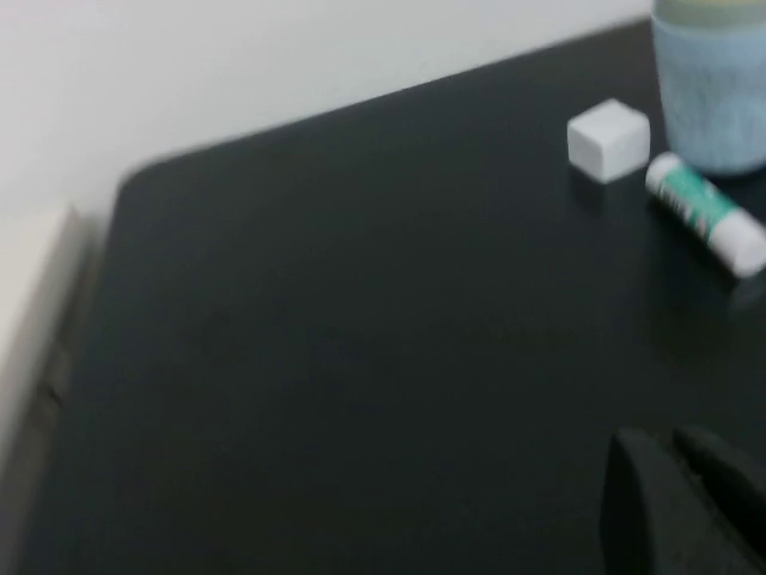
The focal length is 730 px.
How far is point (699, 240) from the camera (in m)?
0.382
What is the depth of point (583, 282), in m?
0.377
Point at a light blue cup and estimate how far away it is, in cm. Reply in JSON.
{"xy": [711, 71], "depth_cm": 37.8}
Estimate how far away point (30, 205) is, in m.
0.600
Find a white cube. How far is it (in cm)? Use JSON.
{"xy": [611, 137], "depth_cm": 42.6}
